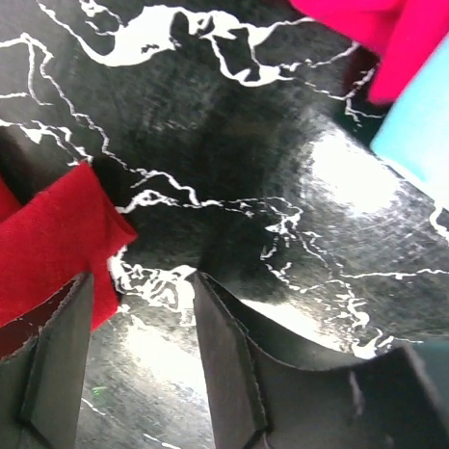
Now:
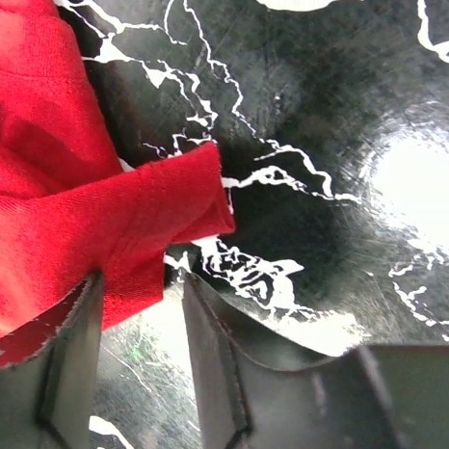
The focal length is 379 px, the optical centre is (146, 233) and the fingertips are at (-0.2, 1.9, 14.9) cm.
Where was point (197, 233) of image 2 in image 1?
[105, 248]
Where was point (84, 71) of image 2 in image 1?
out of view
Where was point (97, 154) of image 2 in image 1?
[0, 205]
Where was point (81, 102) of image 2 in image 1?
out of view
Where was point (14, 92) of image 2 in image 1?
out of view
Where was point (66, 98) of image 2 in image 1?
out of view
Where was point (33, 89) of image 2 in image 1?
out of view
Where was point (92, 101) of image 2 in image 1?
out of view
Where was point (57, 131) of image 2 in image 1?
out of view
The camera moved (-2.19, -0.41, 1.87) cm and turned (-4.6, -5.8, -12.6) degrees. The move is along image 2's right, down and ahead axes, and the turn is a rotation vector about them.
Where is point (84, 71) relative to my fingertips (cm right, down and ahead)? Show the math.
Match in image 1: out of view, so can't triangulate
Depth ≈ 13.4 cm
Right of the camera = (x − centre x) × depth / focal length = (84 − 146) × 13.4 / 379 = -2.2 cm
Down from the camera = (y − centre y) × depth / focal length = (71 − 233) × 13.4 / 379 = -5.7 cm
From the fingertips = (right, down, depth) − fingertips = (-2.2, -5.7, 13.4) − (-0.2, 1.9, 14.9) = (-2.0, -7.6, -1.5) cm
If I closed now, would that point be between the fingertips? no
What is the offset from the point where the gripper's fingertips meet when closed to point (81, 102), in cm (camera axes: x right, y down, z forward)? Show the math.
Match in image 1: out of view, so can't triangulate
Depth ≈ 13.2 cm
Right of the camera = (x − centre x) × depth / focal length = (81 − 146) × 13.2 / 379 = -2.3 cm
Down from the camera = (y − centre y) × depth / focal length = (102 − 233) × 13.2 / 379 = -4.6 cm
From the fingertips = (right, down, depth) − fingertips = (-2.3, -4.6, 13.2) − (-0.2, 1.9, 14.9) = (-2.1, -6.5, -1.7) cm
If I closed now, would that point be between the fingertips? no
